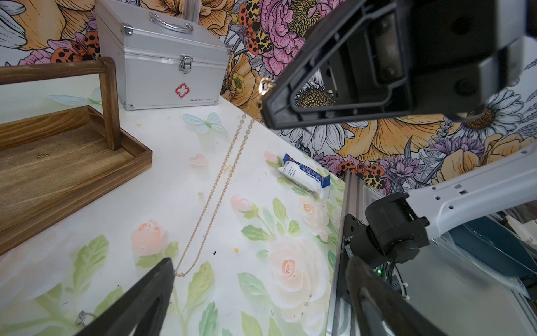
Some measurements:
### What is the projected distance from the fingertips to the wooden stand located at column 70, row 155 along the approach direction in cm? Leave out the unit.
21.0

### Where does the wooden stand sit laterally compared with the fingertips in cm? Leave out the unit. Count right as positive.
-30.7

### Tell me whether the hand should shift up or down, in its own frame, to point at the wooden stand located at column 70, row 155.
down

